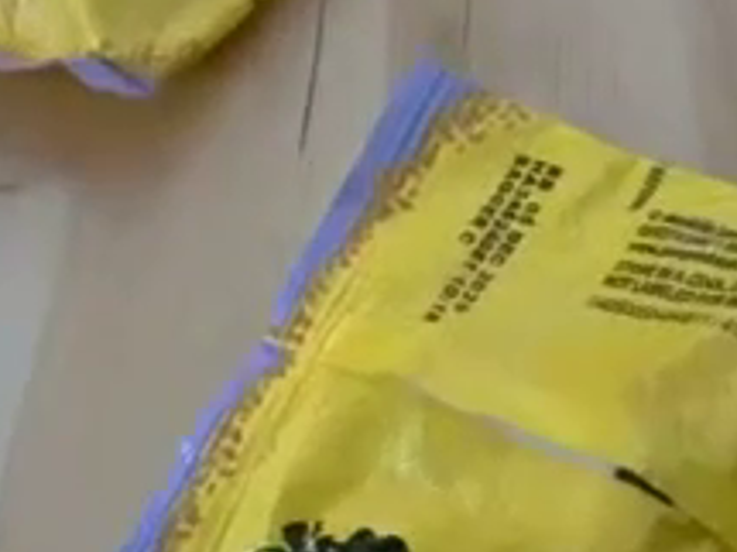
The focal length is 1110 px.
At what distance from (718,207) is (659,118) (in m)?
0.029

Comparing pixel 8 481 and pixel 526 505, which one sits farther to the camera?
pixel 8 481

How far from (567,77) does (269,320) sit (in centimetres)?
5.1

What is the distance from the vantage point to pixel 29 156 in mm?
168

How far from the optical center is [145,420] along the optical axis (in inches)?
5.25

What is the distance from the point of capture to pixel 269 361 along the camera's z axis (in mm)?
128

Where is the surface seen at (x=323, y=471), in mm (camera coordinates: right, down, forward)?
(-4, 19, 109)

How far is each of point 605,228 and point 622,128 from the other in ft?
0.097

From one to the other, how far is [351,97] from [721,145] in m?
0.051

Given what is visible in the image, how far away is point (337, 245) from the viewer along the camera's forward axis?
0.429ft

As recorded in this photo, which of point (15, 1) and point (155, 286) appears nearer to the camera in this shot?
point (155, 286)

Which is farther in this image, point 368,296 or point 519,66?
point 519,66

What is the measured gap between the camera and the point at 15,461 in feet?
0.443

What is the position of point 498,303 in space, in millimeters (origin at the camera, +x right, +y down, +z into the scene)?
(14, 3, 114)

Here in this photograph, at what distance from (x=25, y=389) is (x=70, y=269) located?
0.060ft

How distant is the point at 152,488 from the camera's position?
12.7 cm

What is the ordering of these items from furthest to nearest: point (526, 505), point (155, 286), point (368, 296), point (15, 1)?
point (15, 1) > point (155, 286) > point (368, 296) > point (526, 505)

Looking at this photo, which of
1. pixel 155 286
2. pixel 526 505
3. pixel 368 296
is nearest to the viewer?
pixel 526 505

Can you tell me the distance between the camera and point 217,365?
0.443 ft

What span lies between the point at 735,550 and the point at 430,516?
2.8 cm

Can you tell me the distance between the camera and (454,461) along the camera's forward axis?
0.104 metres

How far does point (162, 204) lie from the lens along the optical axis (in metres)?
0.155

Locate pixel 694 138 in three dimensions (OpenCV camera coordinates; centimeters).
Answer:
(4.0, -1.7, 13.6)
